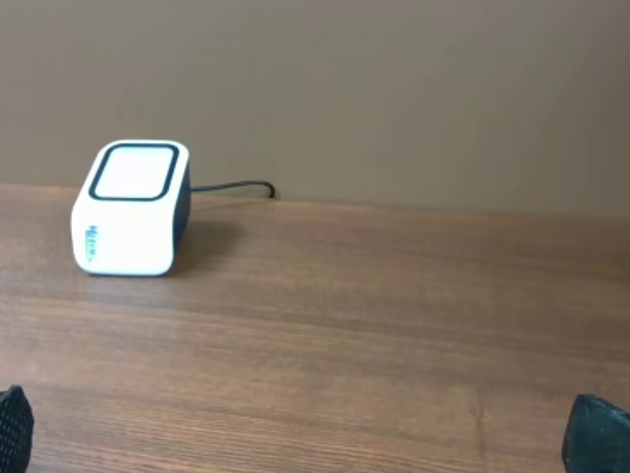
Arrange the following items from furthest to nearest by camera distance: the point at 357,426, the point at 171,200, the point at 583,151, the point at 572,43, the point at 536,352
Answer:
the point at 583,151 → the point at 572,43 → the point at 171,200 → the point at 536,352 → the point at 357,426

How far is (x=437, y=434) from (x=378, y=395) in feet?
0.15

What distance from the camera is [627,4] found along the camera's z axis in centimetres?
52.3

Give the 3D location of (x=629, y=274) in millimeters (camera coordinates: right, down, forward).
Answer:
(292, 35, 523)

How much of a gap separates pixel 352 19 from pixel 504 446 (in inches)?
16.33

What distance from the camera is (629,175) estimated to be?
60.0 centimetres

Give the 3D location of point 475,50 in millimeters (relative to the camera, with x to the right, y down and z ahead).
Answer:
(162, -188, 556)

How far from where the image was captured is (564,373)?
397mm

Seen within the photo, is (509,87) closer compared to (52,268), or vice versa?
(52,268)

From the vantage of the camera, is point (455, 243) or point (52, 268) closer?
point (52, 268)

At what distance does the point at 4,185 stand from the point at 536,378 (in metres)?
0.63

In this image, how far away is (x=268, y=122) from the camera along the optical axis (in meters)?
0.61

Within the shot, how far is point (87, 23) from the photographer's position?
583 mm

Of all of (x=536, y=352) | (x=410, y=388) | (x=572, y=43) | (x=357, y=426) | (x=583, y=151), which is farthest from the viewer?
(x=583, y=151)

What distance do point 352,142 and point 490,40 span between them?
0.17m

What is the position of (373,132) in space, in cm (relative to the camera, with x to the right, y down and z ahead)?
(6.3, -11.5, 60.7)

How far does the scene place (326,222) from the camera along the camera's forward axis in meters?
0.60

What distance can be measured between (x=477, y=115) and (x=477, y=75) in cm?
4.1

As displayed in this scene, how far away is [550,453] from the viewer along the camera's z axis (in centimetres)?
33.2

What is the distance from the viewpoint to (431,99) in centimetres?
58.5

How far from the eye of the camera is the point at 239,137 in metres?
0.63

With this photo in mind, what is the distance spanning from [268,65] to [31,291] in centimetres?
32.2

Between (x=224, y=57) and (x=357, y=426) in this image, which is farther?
(x=224, y=57)
